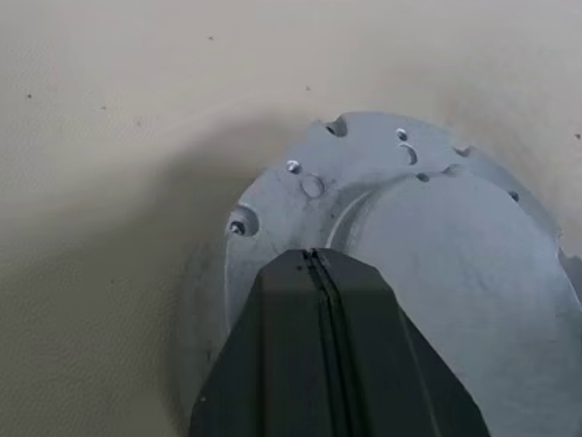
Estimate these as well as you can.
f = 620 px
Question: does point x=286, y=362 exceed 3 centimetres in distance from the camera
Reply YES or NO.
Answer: YES

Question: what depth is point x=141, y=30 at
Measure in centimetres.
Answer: Close to 15.2 centimetres.

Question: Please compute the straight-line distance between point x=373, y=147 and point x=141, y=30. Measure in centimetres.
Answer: I get 6.8 centimetres.

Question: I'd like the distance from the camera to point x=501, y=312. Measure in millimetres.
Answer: Around 118 millimetres.

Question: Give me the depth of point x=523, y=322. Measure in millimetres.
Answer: 119 millimetres, roughly.

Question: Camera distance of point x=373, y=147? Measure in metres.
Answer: Roughly 0.129 metres from the viewpoint.

